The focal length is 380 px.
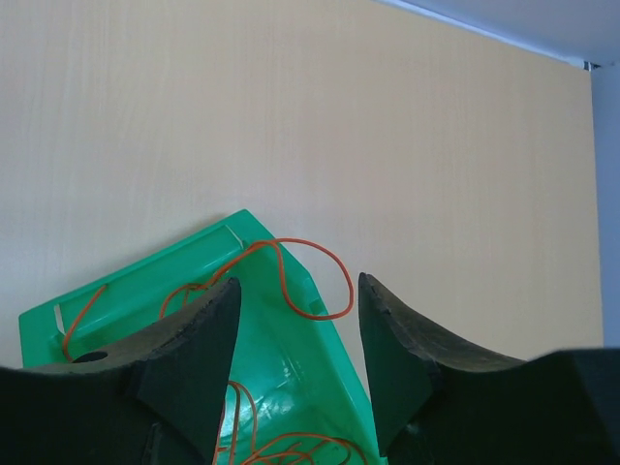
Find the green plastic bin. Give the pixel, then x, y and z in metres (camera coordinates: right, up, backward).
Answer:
(291,358), at (-0.014, -0.080, -0.247)

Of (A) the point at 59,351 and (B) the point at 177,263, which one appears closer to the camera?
(A) the point at 59,351

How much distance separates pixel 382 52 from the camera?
30.0 centimetres

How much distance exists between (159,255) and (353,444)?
0.491 ft

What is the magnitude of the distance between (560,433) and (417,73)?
326 millimetres

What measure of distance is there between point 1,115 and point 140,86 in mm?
71

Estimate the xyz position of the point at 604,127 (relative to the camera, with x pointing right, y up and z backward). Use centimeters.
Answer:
(32.9, 12.1, -42.5)

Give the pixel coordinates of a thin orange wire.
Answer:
(283, 275)

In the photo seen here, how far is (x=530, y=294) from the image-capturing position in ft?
1.162

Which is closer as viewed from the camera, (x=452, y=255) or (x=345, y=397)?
(x=345, y=397)

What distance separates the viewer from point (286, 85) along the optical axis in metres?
0.265

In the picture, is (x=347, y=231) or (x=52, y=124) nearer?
(x=52, y=124)

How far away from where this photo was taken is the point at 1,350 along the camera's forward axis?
192 millimetres

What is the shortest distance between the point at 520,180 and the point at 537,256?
7.4cm

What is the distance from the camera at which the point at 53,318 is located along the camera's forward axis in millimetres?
169

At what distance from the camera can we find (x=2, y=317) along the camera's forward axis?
0.193 m

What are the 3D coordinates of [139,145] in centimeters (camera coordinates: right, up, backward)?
(-10.2, 5.3, -22.4)

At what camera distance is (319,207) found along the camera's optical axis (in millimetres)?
270

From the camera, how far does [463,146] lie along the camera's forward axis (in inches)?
12.98
